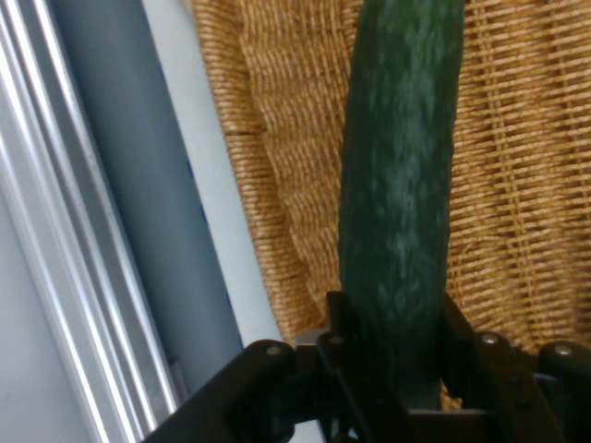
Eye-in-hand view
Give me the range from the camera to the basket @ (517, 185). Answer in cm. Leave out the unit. 25.9
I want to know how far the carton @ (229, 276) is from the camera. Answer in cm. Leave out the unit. no carton in view
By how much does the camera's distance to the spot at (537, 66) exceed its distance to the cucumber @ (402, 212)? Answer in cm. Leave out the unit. 10.0
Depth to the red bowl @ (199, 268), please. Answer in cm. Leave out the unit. not in this picture
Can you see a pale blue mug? no
